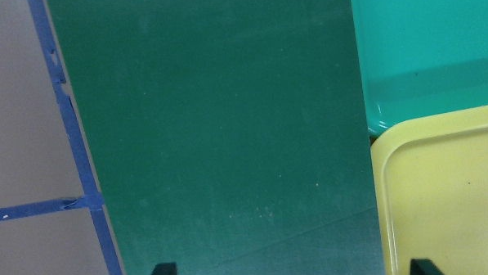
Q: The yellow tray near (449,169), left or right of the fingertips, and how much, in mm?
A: 128 mm right, more or less.
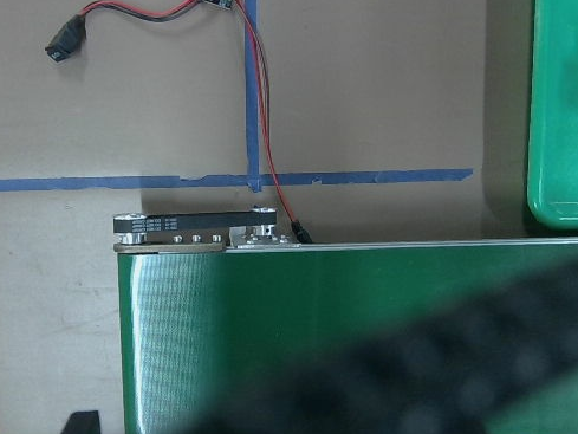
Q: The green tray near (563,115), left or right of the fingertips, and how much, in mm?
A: 273 mm right, more or less.
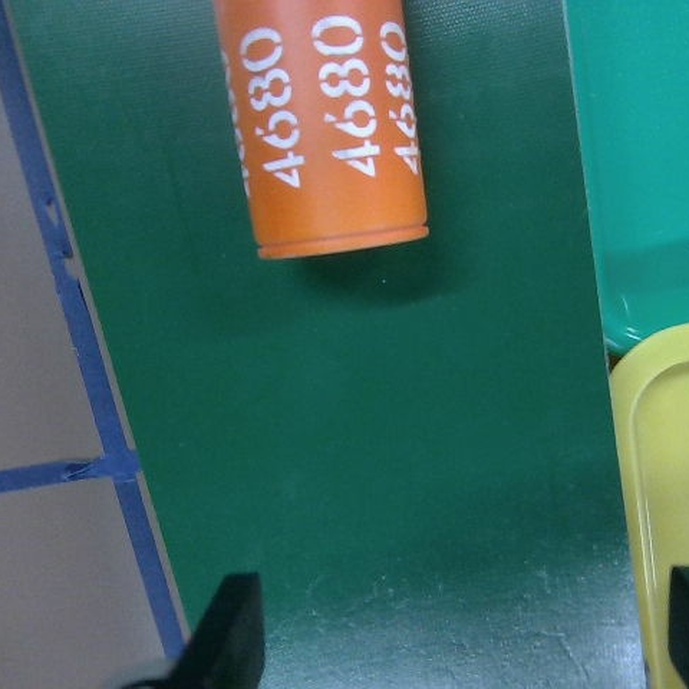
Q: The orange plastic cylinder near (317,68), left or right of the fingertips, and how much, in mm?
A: 33 mm left, more or less.
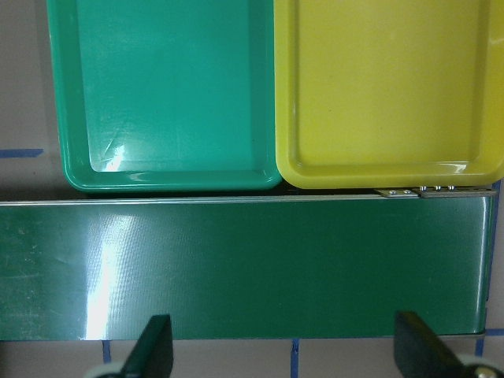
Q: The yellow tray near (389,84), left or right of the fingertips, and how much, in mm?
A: 141 mm right, more or less.
